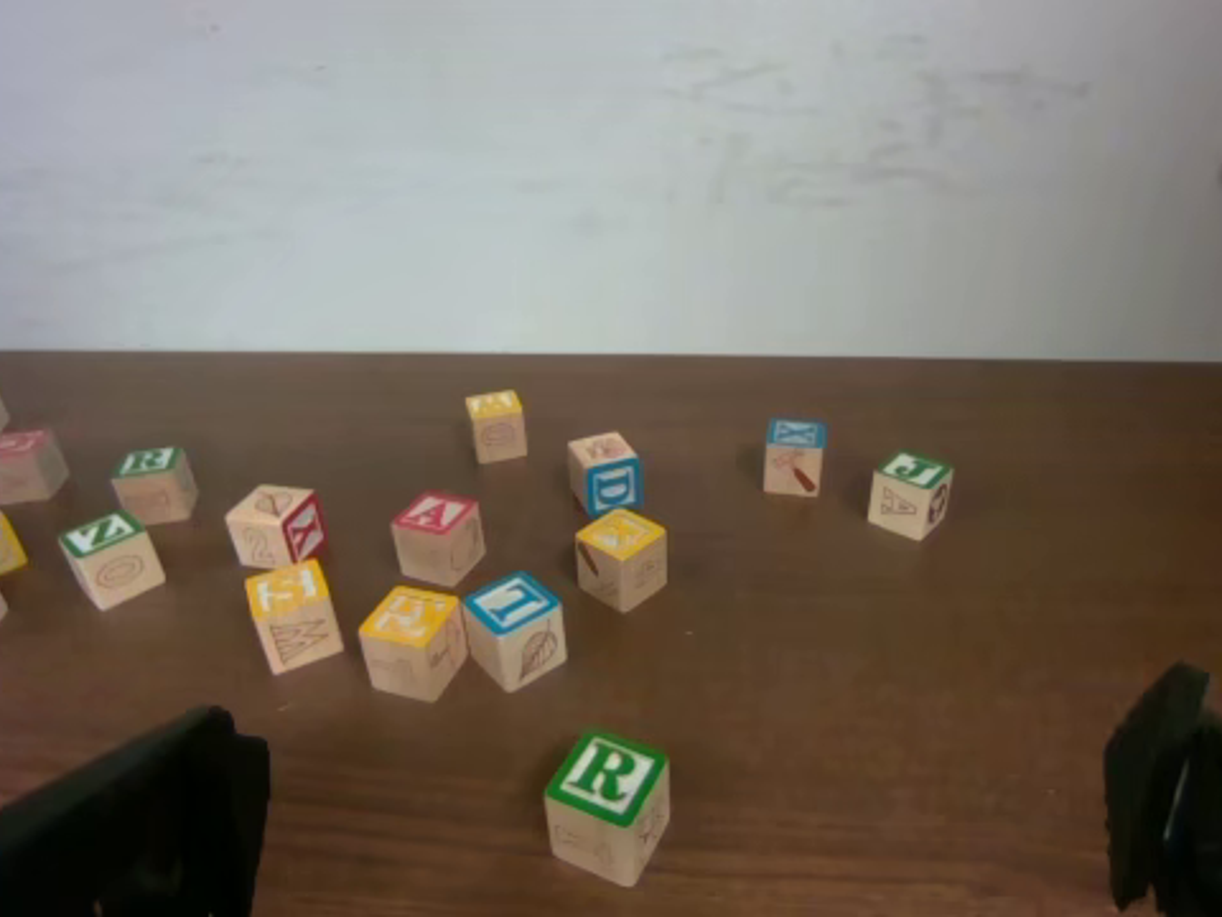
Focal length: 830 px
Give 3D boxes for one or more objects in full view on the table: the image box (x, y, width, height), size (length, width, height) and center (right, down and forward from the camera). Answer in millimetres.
wooden letter block: [545, 731, 127, 155]; [33, 30, 32]; [1, 115, 265] mm
wooden letter block: [463, 573, 105, 120]; [33, 29, 32]; [-39, 73, 341] mm

